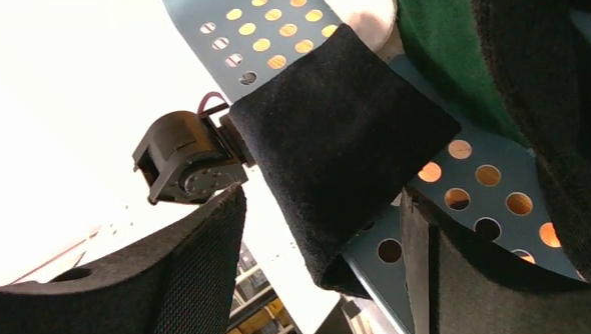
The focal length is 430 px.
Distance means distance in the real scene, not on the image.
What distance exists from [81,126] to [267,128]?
62.2cm

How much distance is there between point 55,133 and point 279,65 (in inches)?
23.71

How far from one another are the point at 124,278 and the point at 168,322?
1.7 centimetres

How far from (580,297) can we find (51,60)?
715 millimetres

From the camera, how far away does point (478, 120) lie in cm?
14.7

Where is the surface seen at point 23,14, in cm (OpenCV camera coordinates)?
(-35.3, -20.1, 58.7)

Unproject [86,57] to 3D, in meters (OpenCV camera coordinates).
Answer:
(-0.301, -0.161, 0.649)

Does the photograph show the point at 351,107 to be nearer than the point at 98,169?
Yes

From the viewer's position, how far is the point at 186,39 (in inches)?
8.78

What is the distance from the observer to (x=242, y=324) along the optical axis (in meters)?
4.491

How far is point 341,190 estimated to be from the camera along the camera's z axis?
149mm

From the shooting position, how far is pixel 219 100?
55.7 centimetres

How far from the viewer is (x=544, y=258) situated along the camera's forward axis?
12.5cm

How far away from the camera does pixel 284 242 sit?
73.6 centimetres

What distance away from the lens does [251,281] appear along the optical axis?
4449 millimetres

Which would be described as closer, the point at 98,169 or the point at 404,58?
the point at 404,58

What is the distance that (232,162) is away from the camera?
428 millimetres

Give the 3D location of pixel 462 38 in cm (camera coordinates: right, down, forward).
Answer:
(5.1, -3.9, 12.4)

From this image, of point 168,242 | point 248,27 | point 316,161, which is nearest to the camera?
point 168,242

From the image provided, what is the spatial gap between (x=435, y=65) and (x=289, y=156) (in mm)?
63

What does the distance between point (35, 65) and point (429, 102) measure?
2.084 feet

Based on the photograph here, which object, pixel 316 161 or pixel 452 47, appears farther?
pixel 316 161

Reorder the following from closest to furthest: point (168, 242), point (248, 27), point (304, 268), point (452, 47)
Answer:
point (168, 242)
point (452, 47)
point (248, 27)
point (304, 268)
